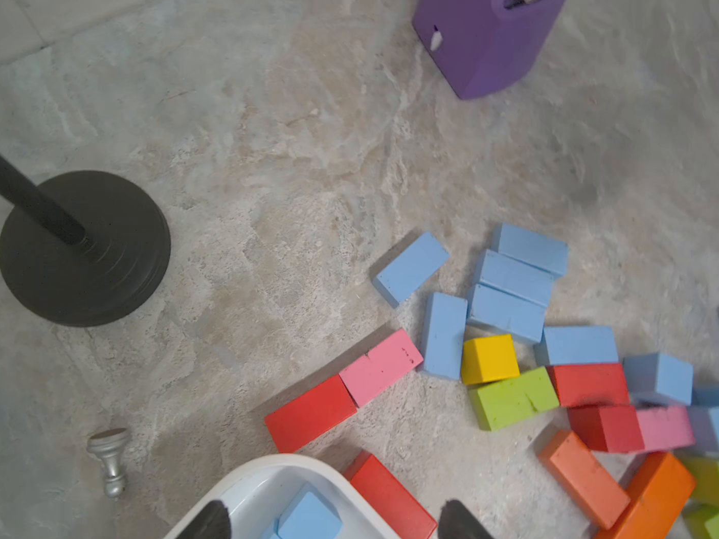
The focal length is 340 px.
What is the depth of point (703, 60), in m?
0.38
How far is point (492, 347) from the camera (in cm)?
24.4
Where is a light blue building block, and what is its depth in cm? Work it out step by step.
Pixel: (423, 256)
Edge pixels: (382, 295), (439, 243)
Apparent size = √((439 − 382)² + (295 − 243)²) = 77 px
Physical size ≈ 6.2 cm
Distance = focal length × physical size / apparent size = 340 × 6.2 / 77 = 27.4 cm
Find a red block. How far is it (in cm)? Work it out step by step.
Pixel: (314, 412)
Edge pixels: (272, 438), (348, 392)
Apparent size = √((348 − 272)² + (438 − 392)²) = 89 px
Physical size ≈ 5.8 cm
Distance = focal length × physical size / apparent size = 340 × 5.8 / 89 = 22.2 cm
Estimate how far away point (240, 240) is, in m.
0.27
